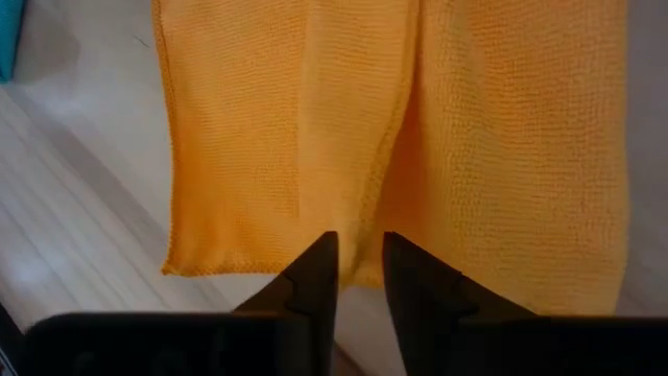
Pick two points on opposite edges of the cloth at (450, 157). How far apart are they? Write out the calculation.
Physical size ≈ 19.2 cm
Edge pixels: (173, 157), (624, 157)
Size in pixels = 624 - 173 = 451 px
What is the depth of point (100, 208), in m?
0.246
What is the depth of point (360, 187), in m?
0.120
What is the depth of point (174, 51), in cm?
17.1
